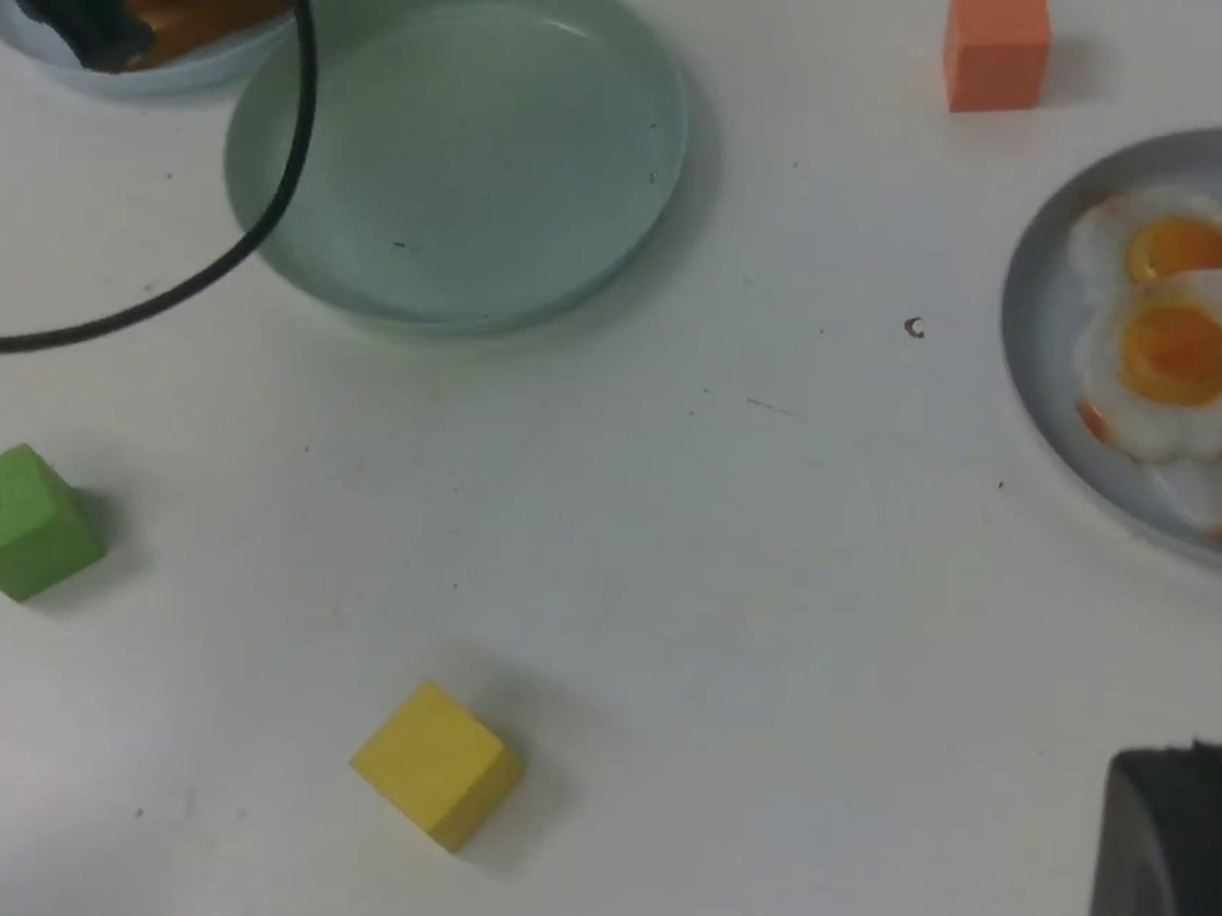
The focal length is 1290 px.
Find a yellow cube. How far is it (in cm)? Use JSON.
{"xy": [438, 761], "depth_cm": 39.7}
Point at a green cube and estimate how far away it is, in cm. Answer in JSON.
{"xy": [19, 521], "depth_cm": 43.9}
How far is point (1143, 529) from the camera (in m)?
0.44
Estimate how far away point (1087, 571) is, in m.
0.45
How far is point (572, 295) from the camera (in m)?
0.49
